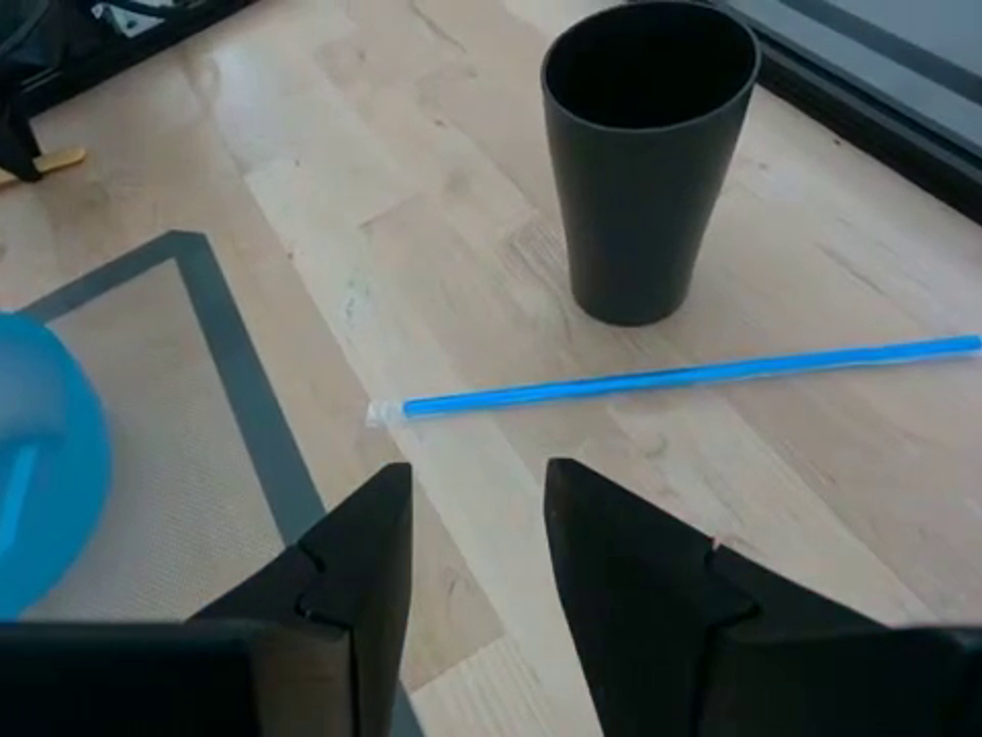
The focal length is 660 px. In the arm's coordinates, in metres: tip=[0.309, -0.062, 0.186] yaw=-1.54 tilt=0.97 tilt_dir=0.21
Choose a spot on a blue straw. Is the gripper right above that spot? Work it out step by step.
Blue straw: at (962, 347)
Spot straight below the gripper: (559, 677)
Gap right in the picture: about 0.189 m
Gap up in the picture: about 0.125 m
Picture right, in the arm's axes = (cos(yaw), sin(yaw)) = (cos(-1.54), sin(-1.54)) = (0.031, -1.000)
Picture up, in the arm's axes = (-sin(yaw), cos(yaw)) = (1.000, 0.031)
Move = gap right * picture right + gap up * picture up = 0.189 * (0.031, -1.000) + 0.125 * (1.000, 0.031) = (0.131, -0.185) m
Target = tip + move = (0.309, -0.062) + (0.131, -0.185) = (0.440, -0.247) m
Distance to move = sqrt(0.131^2 + (-0.185)^2) = 0.227 m
Lined up (within 0.02 m)? 0.227 >= 0.02, so no
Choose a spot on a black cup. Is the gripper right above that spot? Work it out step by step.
Black cup: at (651, 68)
Spot straight below the gripper: (559, 677)
Gap right in the picture: about 0.072 m
Gap up in the picture: about 0.214 m
Picture right, in the arm's axes = (cos(yaw), sin(yaw)) = (cos(-1.54), sin(-1.54)) = (0.031, -1.000)
Picture up, in the arm's axes = (-sin(yaw), cos(yaw)) = (1.000, 0.031)
Move = gap right * picture right + gap up * picture up = 0.072 * (0.031, -1.000) + 0.214 * (1.000, 0.031) = (0.216, -0.065) m
Target = tip + move = (0.309, -0.062) + (0.216, -0.065) = (0.525, -0.127) m
Distance to move = sqrt(0.216^2 + (-0.065)^2) = 0.226 m
Lined up (within 0.02 m)? 0.226 >= 0.02, so no
